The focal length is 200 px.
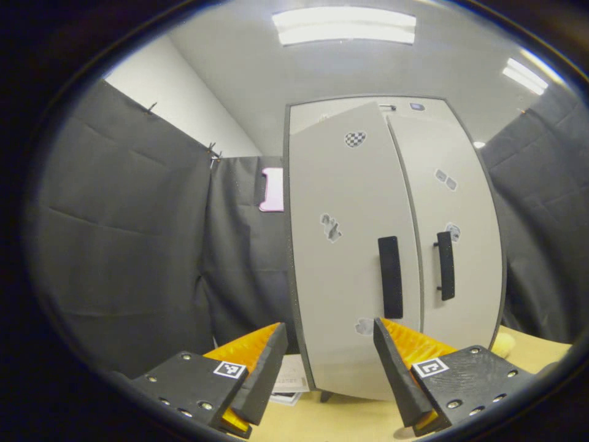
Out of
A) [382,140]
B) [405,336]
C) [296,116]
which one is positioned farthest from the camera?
[296,116]

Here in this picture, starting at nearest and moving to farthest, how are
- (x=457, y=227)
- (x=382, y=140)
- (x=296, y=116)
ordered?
(x=457, y=227)
(x=382, y=140)
(x=296, y=116)

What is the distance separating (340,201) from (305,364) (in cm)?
43.1

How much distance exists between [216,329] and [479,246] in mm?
1197

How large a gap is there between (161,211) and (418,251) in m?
1.026

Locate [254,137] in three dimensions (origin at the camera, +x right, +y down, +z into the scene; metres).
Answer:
(-0.628, -1.387, 2.645)

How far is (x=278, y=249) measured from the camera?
1.025m

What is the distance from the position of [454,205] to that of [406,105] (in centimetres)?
39.4

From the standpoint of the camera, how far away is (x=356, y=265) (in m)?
0.341

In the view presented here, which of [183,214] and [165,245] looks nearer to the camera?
[165,245]

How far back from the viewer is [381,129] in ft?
1.195

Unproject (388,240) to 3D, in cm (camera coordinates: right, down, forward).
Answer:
(15.8, 3.8, 30.5)

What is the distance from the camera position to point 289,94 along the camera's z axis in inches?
71.32

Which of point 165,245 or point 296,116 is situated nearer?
point 296,116

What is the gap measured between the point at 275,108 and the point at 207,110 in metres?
0.872

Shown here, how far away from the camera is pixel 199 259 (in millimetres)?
976

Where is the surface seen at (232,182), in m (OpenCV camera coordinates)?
(-0.405, -0.280, 1.195)

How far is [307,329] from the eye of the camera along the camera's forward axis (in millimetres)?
362

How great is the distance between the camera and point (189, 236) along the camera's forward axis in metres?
0.952

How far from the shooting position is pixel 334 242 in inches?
14.65

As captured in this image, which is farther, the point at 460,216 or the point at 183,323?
the point at 183,323

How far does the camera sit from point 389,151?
348 millimetres

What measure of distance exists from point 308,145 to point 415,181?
0.898 ft
